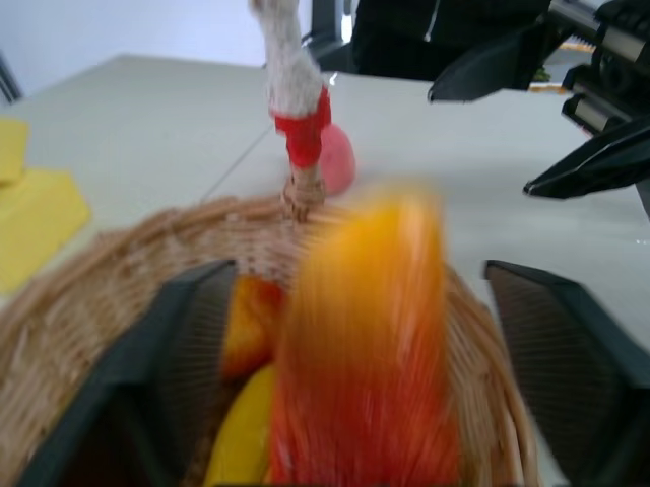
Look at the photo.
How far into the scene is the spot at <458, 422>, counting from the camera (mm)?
135 mm.
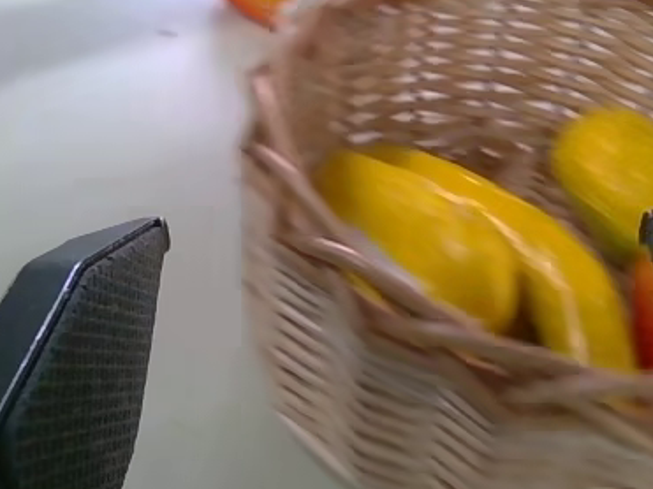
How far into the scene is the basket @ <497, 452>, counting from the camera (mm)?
151 mm.
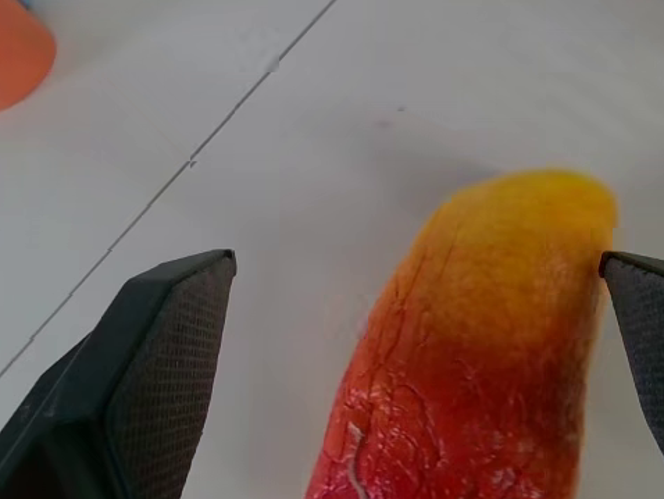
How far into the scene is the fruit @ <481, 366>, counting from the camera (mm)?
92 mm.
